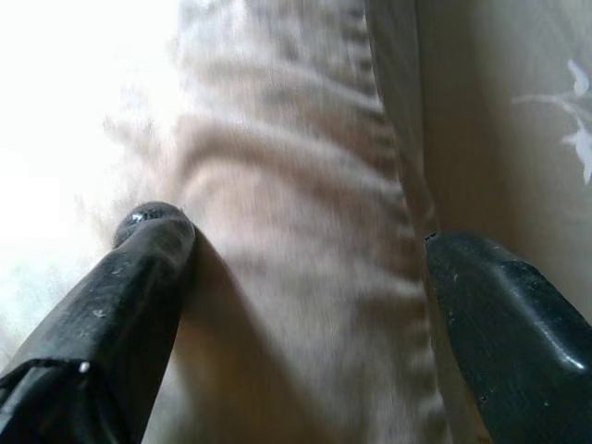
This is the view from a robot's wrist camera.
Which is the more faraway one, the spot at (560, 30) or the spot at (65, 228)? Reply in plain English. In terms of distance to the camera, between the spot at (560, 30) and the spot at (65, 228) the larger belongs to the spot at (560, 30).
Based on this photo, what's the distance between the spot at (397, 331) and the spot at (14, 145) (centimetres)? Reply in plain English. Between the spot at (397, 331) and the spot at (14, 145), the distance is 14.2 cm.
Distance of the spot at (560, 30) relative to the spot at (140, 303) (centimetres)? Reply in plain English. The distance separating the spot at (140, 303) and the spot at (560, 30) is roughly 29.6 cm.
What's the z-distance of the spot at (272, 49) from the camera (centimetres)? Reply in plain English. The spot at (272, 49) is at a depth of 12.2 cm.
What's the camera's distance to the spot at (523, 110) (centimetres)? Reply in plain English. The depth at the spot at (523, 110) is 23.1 cm.
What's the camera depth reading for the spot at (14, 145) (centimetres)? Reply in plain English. The z-distance from the camera to the spot at (14, 145) is 13.0 cm.
